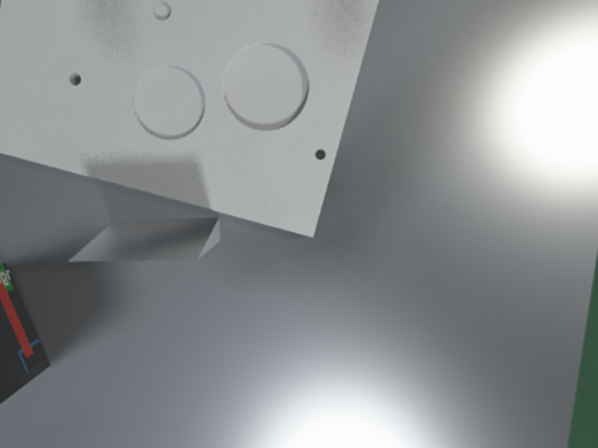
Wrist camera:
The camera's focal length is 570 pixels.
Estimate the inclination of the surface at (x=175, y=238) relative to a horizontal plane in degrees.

Approx. 79 degrees

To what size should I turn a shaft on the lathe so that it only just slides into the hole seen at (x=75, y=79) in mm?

Approx. 6 mm

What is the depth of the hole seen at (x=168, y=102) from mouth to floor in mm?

Approx. 3 mm

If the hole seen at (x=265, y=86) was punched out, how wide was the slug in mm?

Approx. 47 mm

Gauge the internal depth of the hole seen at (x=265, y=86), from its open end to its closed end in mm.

Approx. 5 mm

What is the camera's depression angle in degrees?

Approx. 85 degrees

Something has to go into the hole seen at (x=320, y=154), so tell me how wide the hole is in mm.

Approx. 6 mm

